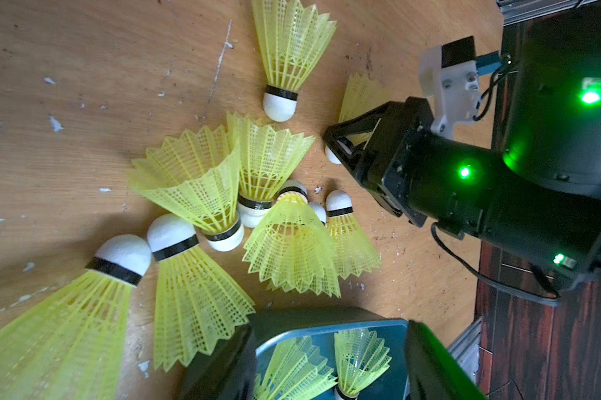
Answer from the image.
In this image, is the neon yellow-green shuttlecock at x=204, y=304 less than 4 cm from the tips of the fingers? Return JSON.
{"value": false}
